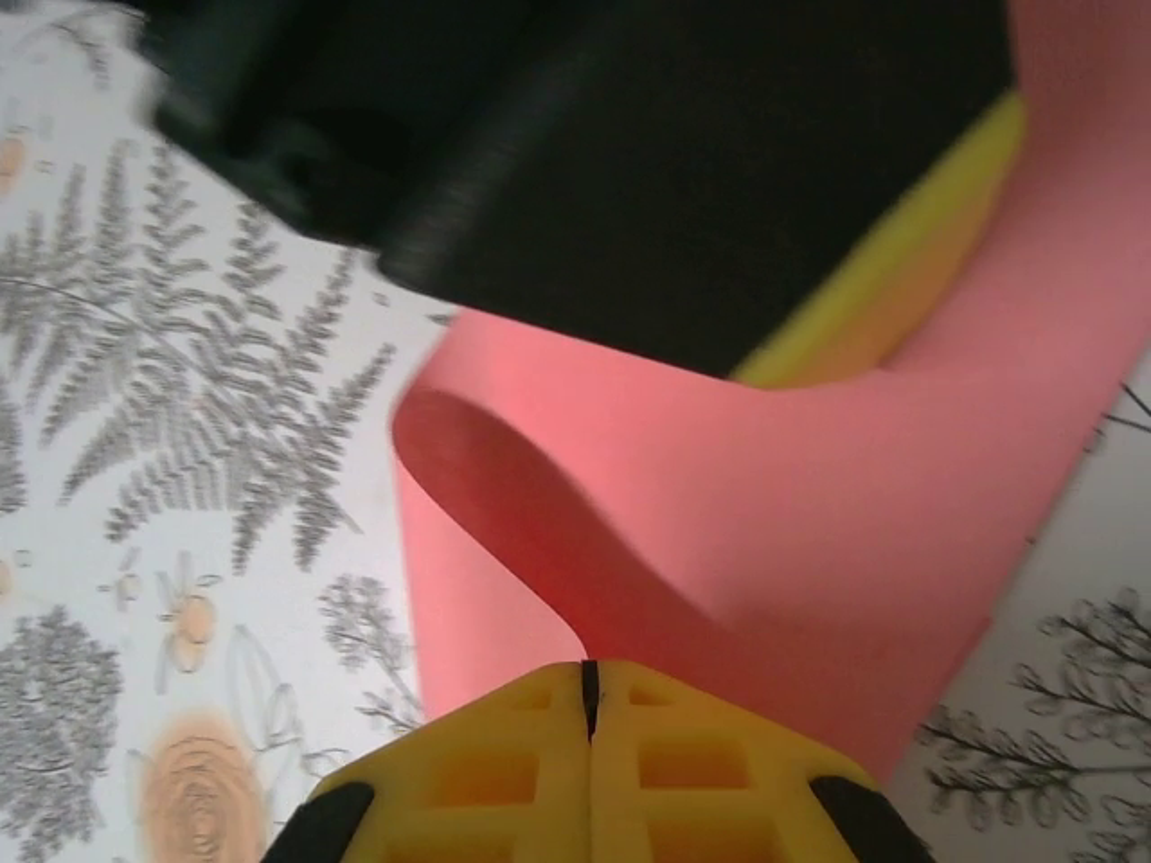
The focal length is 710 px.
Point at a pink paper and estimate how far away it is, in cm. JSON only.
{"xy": [804, 552], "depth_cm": 10.4}
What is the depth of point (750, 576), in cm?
10.7
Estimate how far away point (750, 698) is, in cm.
10.6
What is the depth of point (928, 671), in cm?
9.6
